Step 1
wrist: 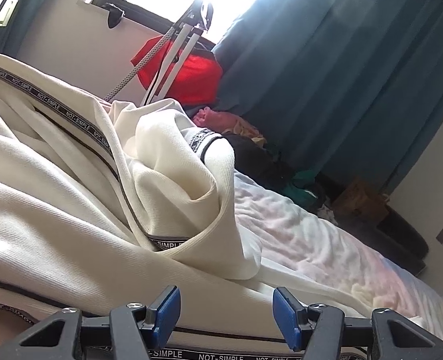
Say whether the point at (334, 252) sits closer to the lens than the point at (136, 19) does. Yes.
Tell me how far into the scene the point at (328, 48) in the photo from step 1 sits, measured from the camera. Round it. 5 feet.
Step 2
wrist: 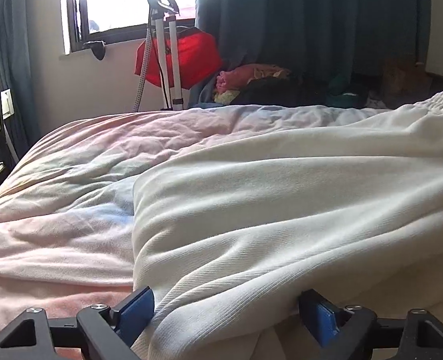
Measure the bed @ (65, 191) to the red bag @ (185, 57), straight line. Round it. 4 feet.
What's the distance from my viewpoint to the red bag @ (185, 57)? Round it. 4 feet.
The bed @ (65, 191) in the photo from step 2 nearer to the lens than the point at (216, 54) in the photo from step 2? Yes.
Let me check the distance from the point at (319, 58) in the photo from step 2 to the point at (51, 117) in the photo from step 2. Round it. 6 feet.
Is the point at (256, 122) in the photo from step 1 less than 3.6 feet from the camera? No.
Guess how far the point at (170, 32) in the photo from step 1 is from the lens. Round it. 3 feet.
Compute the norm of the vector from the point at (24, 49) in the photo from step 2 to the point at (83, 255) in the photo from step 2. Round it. 6 feet.
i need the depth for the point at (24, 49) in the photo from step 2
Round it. 5 feet.
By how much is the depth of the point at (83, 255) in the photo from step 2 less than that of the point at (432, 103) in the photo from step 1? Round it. 5 feet.
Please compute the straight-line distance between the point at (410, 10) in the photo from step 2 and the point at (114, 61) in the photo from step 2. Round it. 6 feet.
